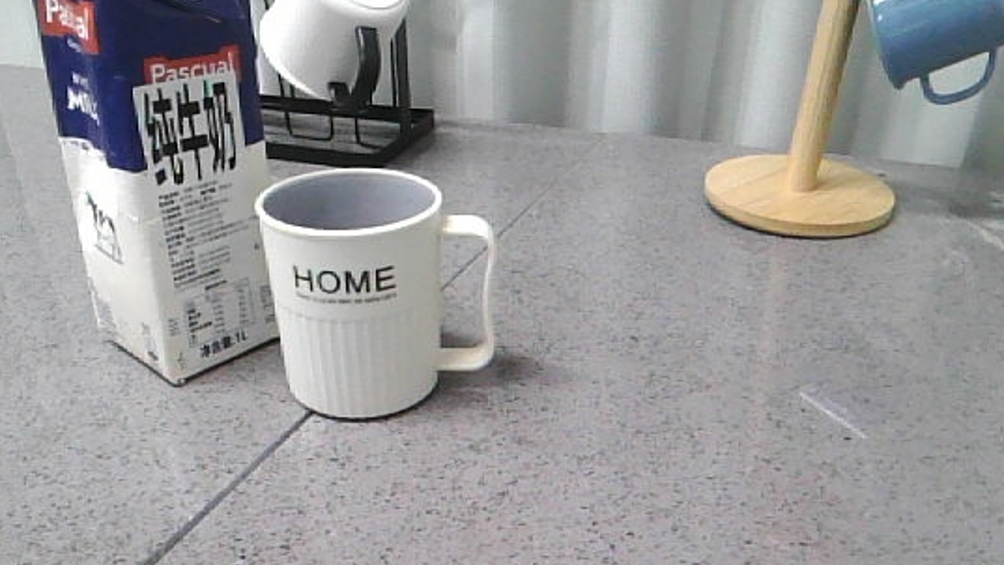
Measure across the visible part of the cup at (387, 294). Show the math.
Actual size: about 11.7 cm
Edge pixels: (364, 169), (408, 408)
Size in pixels = sqrt((408 - 364)^2 + (408 - 169)^2) = 243 px
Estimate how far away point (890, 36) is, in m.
0.550
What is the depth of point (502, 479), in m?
0.399
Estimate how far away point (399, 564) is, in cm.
35.7
